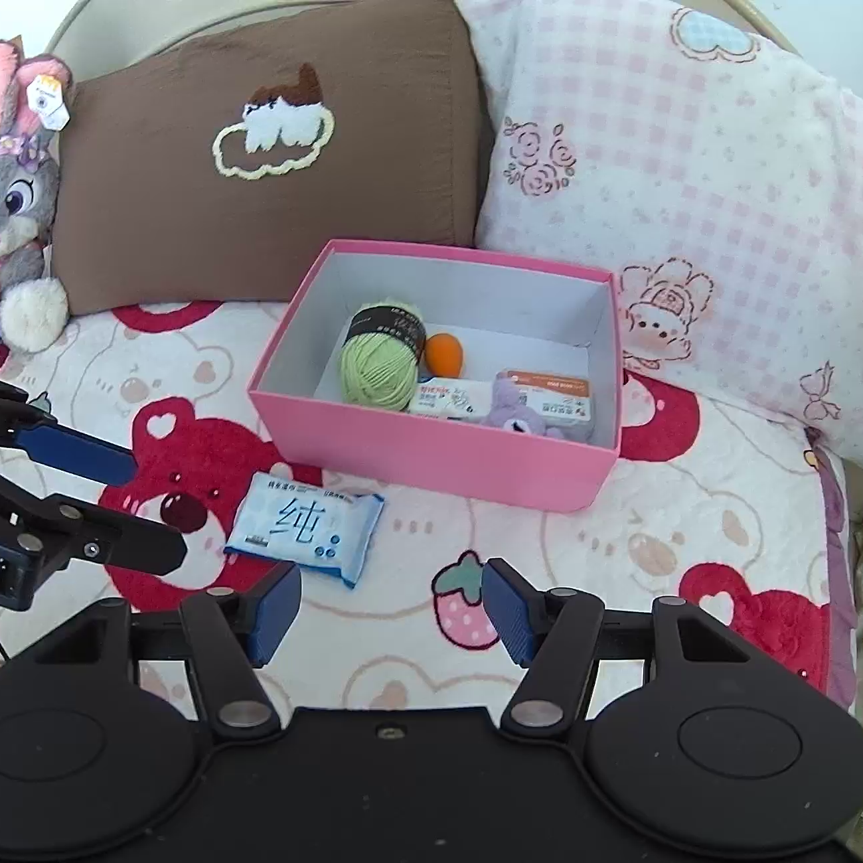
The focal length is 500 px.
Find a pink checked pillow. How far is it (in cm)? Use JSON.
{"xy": [694, 166], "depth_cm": 30.6}
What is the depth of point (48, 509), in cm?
11.8
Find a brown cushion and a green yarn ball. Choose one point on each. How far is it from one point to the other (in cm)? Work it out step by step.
Brown cushion: pixel (262, 166), depth ≈ 43.5 cm
Green yarn ball: pixel (378, 372), depth ≈ 42.9 cm
Difference in the image plane ≈ 25.7 cm
Depth difference = 43.5 - 42.9 = 0.6 cm
Straight-line distance = sqrt(difference in the image plane^2 + depth difference^2) = sqrt(25.7^2 + 0.6^2) = 25.7 cm
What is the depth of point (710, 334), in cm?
40.7
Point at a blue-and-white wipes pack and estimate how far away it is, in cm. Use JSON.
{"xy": [305, 528], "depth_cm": 41.1}
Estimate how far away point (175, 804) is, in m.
0.040
